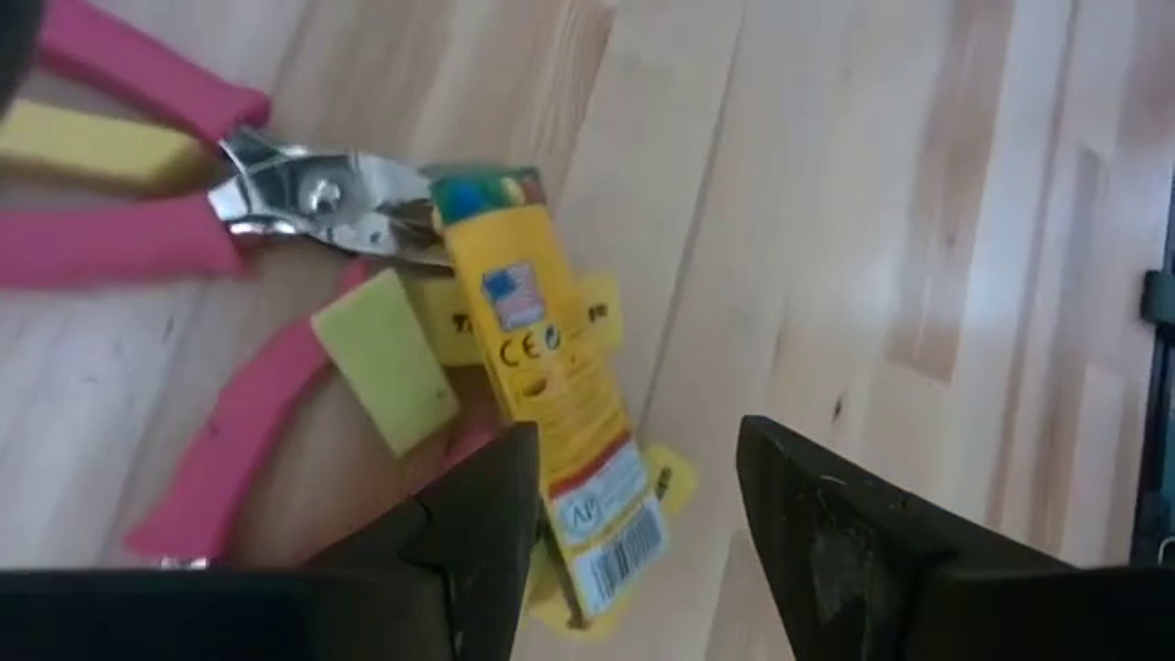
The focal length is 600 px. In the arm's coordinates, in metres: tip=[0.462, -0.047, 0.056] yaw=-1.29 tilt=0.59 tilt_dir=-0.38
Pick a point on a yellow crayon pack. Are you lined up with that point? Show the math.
Yellow crayon pack: pixel (548, 368)
Spot straight below the gripper: (579, 431)
Error right in the picture ≈ -0.008 m
Error up in the picture ≈ 0.015 m
Picture right, in the arm's axes = (cos(yaw), sin(yaw)) = (cos(-1.29), sin(-1.29)) = (0.277, -0.961)
Picture up, in the arm's axes = (-sin(yaw), cos(yaw)) = (0.961, 0.277)
Move = error right × picture right + error up × picture up = -0.008 × (0.277, -0.961) + 0.015 × (0.961, 0.277) = (0.012, 0.012) m
Target = tip + move = (0.462, -0.047) + (0.012, 0.012) = (0.474, -0.035) m
Length of the move = √(0.012² + 0.012²) = 0.017 m
Lined up (within 0.02 m)? 0.017 < 0.02, so yes
